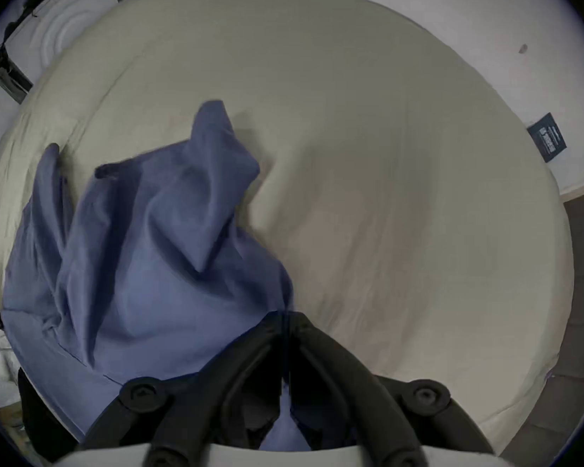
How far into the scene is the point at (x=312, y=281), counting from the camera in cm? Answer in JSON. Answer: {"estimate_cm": 14.6}
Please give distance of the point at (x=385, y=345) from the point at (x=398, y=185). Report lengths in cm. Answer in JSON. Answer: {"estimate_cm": 14.2}
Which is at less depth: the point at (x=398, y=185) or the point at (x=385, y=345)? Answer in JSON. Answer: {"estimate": "point at (x=385, y=345)"}
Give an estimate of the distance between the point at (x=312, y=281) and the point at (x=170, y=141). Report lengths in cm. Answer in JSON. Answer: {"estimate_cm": 17.5}
